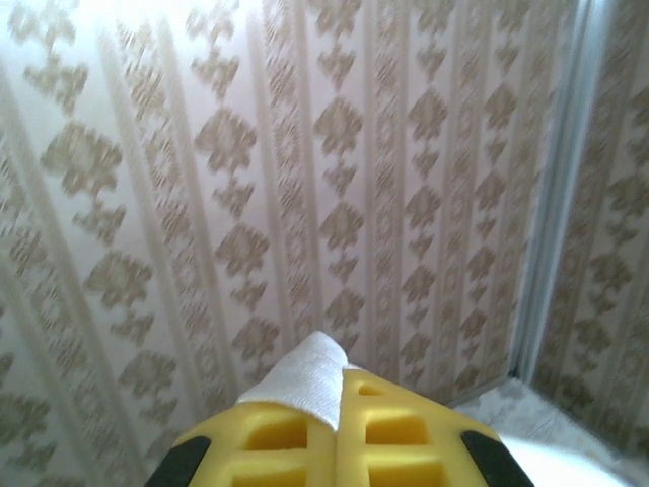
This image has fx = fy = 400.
### Given the patterned wall at 255,203 and the t-shirt at 305,378, return the one closer to the camera.
The t-shirt.

### Distance, the patterned wall at 255,203 to the point at 481,293 (centimeters)?
48.4 centimetres.

### How much is the distance from the point at 335,212 to the t-shirt at 305,378 (centimeters)?
45.8 centimetres.

### Depth estimate for the point at 62,133, please. Report lengths in centimeters.
36.5 centimetres.

### Can you tell if the point at 135,372 is closer to the camera than the point at 481,293? Write 1 for yes and 0 for no.
1

